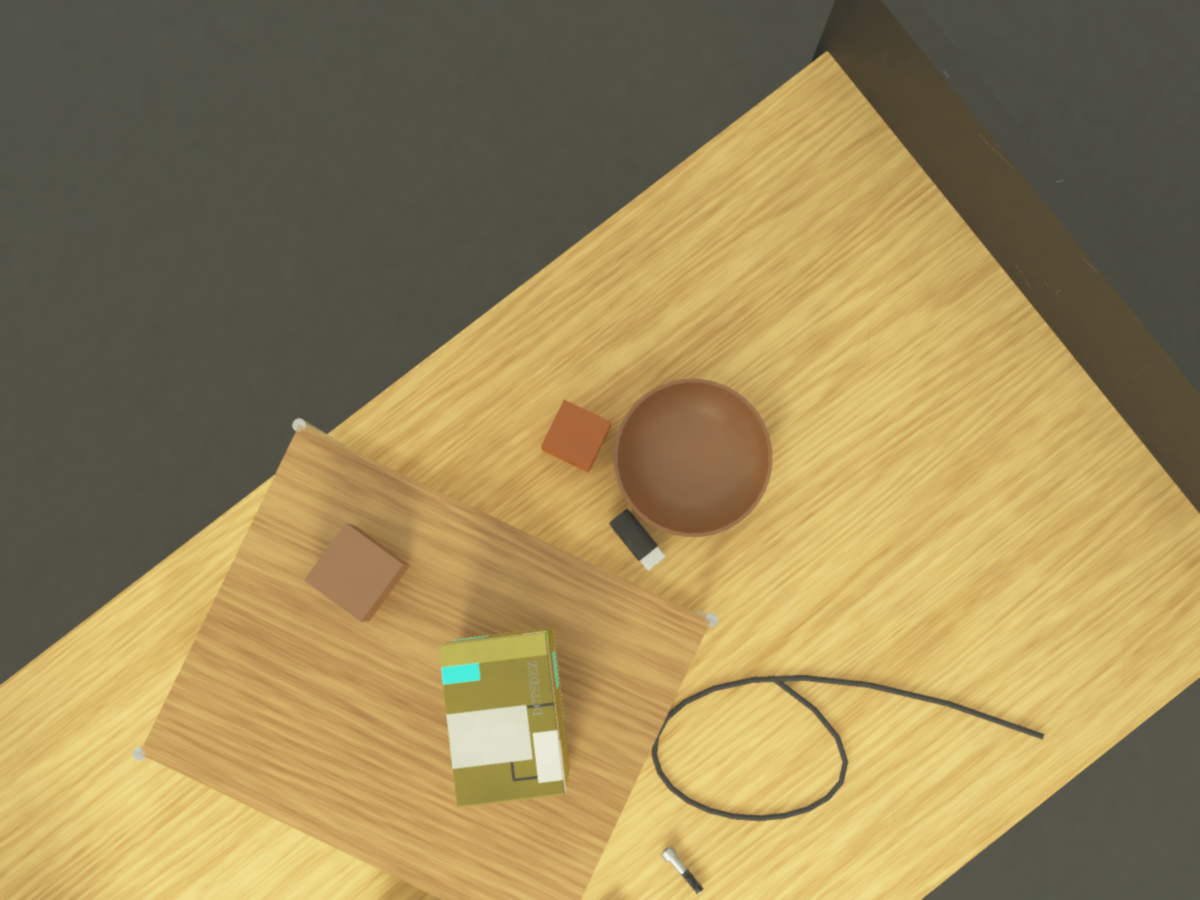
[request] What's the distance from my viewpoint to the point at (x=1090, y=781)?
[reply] 2.07 m.
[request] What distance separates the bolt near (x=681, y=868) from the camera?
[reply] 1.41 m.
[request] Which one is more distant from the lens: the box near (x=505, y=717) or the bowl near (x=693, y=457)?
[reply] The bowl.
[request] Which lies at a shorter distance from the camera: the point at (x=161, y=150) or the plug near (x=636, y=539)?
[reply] The plug near (x=636, y=539).
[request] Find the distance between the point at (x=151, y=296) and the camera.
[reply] 2.12 m.
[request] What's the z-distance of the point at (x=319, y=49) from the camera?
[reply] 2.14 m.
